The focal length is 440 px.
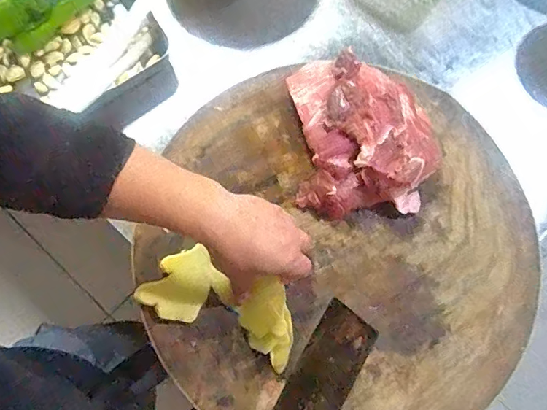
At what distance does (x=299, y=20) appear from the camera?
65.5 cm

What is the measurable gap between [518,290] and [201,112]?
0.43 metres

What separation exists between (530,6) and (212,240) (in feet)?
2.03

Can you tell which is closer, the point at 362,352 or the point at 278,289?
the point at 362,352

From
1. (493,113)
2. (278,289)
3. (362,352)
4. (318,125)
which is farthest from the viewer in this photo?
(493,113)

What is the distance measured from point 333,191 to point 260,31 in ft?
1.06

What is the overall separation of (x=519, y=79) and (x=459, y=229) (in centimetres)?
28.5

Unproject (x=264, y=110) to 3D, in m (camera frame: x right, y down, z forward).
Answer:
(-0.011, -0.118, 0.543)

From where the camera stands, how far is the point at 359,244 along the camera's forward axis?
51.0 cm

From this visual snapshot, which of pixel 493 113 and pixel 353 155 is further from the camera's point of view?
pixel 493 113

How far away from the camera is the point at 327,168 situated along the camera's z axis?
0.49 metres

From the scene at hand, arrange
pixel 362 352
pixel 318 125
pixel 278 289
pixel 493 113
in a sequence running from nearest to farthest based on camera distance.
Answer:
pixel 362 352, pixel 278 289, pixel 318 125, pixel 493 113

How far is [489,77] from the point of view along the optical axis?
637mm

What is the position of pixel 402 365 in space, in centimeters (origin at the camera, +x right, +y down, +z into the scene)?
(14.1, 17.5, 47.5)

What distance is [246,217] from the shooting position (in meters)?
0.40

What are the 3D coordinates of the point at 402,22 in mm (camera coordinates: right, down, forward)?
(194, -275, 658)

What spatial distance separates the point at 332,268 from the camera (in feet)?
1.64

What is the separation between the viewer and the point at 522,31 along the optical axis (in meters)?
0.65

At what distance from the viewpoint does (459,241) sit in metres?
0.51

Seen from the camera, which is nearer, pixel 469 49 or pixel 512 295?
pixel 512 295

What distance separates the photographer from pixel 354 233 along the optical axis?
1.679 feet

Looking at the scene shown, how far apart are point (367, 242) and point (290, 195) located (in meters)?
0.11

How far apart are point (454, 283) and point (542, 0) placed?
0.48 m
